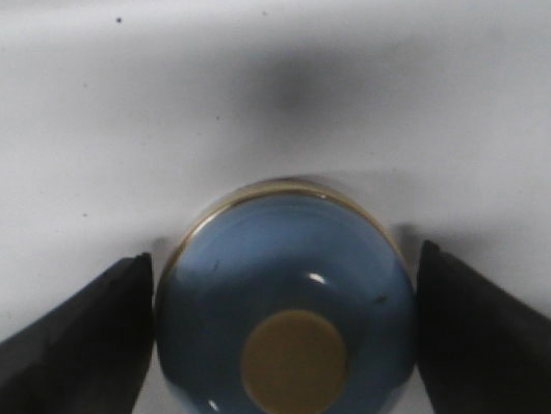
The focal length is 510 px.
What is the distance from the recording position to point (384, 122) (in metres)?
0.14

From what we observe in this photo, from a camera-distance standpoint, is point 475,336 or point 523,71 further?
point 523,71

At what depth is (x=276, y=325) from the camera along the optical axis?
0.10 meters

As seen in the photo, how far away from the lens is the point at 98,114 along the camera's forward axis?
0.14 m

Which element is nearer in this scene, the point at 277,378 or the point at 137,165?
the point at 277,378

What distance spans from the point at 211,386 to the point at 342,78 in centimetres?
8.3

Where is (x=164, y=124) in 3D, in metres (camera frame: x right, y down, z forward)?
(-0.030, -0.022, 0.137)

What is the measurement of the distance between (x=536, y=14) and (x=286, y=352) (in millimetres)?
113

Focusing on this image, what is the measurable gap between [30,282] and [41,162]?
0.03 meters

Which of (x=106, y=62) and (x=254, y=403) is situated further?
(x=106, y=62)

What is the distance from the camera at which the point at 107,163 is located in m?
0.14

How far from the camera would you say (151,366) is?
14.0 centimetres

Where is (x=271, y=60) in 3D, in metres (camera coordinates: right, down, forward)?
(-0.001, -0.040, 0.136)

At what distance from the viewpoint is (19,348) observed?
0.08 m

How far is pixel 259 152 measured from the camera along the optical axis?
138mm

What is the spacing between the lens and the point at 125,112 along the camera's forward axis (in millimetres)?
136

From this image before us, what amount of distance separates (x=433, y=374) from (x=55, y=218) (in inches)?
3.97

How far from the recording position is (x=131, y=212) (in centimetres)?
13.9

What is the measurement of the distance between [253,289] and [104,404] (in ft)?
0.11

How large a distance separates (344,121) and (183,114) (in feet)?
0.14

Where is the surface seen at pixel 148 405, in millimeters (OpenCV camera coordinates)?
(-34, 53, 142)
